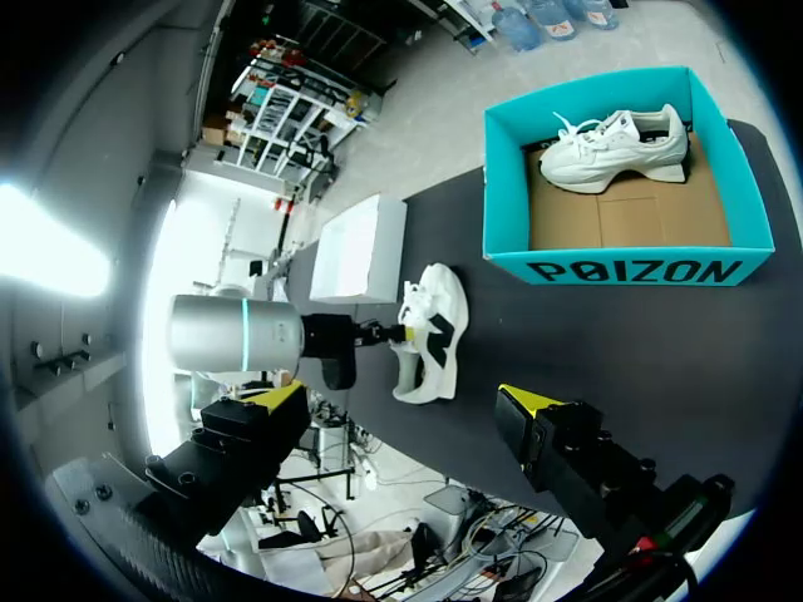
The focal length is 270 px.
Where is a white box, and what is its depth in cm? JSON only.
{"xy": [358, 262], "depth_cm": 88.2}
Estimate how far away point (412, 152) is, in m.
2.132
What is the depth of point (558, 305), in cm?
38.8
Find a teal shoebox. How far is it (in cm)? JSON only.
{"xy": [522, 122], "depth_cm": 37.2}
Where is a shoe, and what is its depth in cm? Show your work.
Location: (433, 312)
Opposite edges: (416, 403), (442, 264)
Size in the image = √((442 − 416)² + (403 − 264)²) = 141 px
Physical size ≈ 28.1 cm
Depth = focal length × physical size / size in the image = 270 × 28.1 / 141 = 53.8 cm
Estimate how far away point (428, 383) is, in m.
0.474
